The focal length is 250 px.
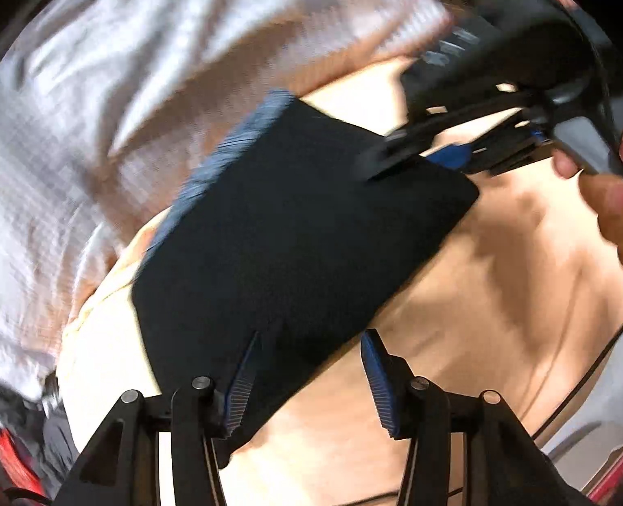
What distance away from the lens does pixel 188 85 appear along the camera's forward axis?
0.576 feet

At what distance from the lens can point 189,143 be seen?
22.8 centimetres

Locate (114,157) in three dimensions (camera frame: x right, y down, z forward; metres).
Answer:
(-0.204, -0.104, 0.187)

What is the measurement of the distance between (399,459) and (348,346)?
10.1cm

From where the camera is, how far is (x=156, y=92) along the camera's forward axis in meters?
0.157

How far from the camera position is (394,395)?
0.228ft

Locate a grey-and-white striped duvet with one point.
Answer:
[85,127]

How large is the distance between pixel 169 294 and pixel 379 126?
0.855 feet

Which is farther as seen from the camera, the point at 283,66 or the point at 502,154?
the point at 283,66

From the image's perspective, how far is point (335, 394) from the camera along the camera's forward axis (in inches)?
6.40

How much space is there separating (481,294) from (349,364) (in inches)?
4.43

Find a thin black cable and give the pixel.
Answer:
(580,383)

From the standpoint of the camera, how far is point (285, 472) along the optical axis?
147 millimetres

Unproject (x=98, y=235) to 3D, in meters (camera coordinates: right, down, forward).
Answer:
(-0.257, -0.026, 0.222)

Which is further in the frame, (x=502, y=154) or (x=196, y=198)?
(x=196, y=198)

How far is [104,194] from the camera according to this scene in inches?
7.97

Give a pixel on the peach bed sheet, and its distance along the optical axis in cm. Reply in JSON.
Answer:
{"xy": [491, 302], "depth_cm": 15.0}

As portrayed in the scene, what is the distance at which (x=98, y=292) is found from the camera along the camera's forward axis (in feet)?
0.838

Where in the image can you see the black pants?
(300,220)

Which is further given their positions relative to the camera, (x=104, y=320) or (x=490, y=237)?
(x=104, y=320)

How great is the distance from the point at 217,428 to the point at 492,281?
7.69 inches
